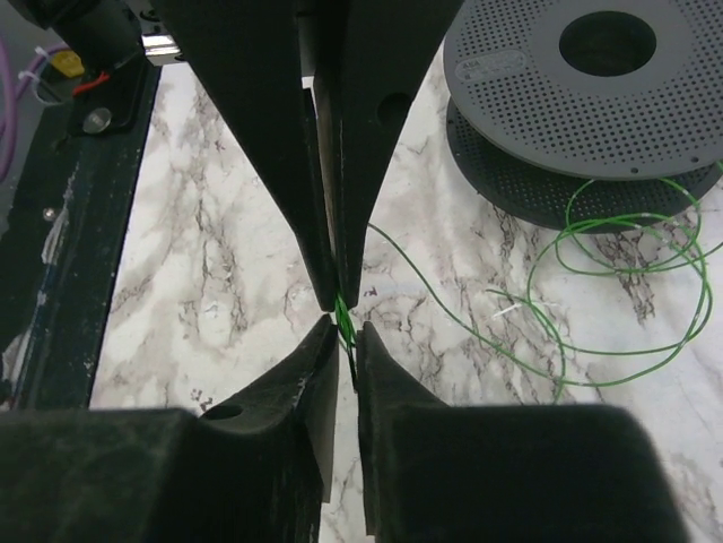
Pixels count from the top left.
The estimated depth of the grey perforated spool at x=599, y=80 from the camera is 0.260 m.
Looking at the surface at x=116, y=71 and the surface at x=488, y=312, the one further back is the surface at x=116, y=71.
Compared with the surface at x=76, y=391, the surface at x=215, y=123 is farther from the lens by 0.076 m.
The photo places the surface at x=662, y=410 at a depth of 0.248 m.
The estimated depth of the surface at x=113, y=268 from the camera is 0.361 m.
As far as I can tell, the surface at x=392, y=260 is 0.315 m from the camera.
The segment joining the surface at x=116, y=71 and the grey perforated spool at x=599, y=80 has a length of 0.439 m.
